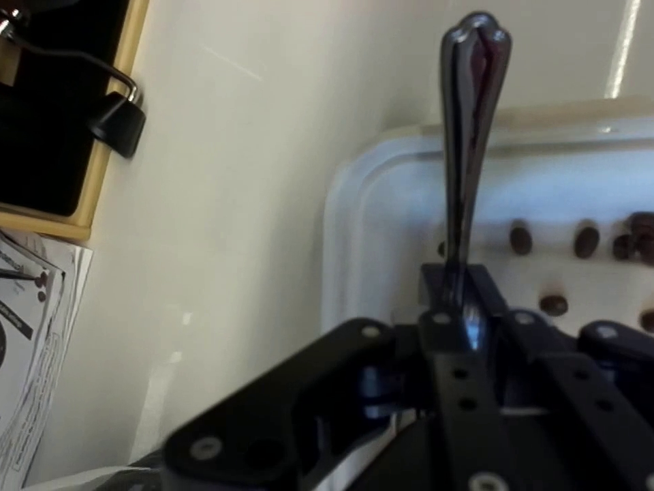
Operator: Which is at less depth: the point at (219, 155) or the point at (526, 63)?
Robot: point at (526, 63)
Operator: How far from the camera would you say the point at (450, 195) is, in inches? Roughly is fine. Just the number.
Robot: 6
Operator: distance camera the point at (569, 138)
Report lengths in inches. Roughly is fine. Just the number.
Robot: 6
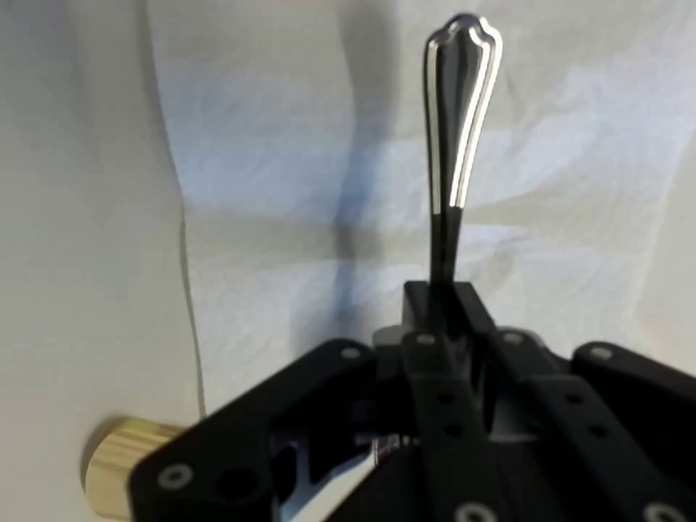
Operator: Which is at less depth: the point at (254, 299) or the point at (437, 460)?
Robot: point at (437, 460)
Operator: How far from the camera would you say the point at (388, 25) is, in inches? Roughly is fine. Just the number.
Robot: 6
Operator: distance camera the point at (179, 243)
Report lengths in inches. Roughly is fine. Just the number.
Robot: 8
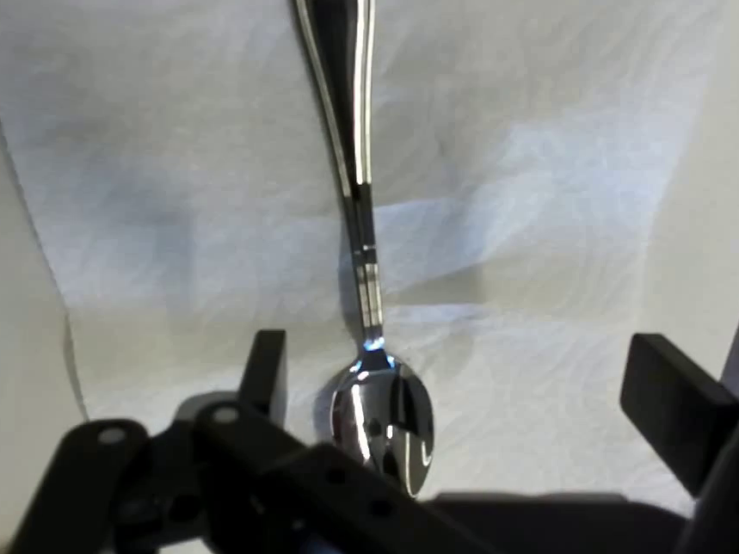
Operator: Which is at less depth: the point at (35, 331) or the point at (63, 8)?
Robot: point at (63, 8)
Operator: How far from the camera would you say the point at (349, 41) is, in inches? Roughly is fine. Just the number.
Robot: 6
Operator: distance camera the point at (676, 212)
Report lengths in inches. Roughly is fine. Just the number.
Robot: 8
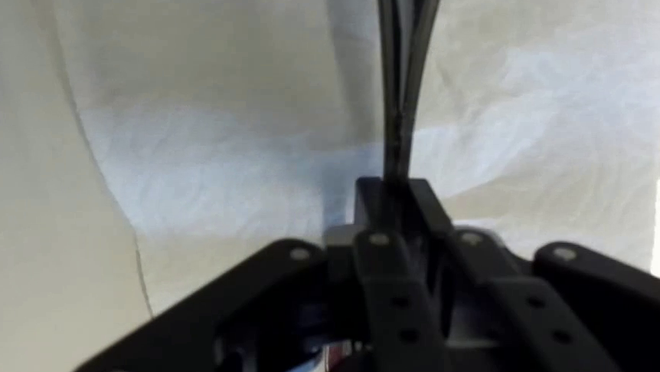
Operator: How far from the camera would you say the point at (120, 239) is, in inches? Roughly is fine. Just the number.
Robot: 8
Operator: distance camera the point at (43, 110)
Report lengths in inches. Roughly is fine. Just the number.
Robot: 7
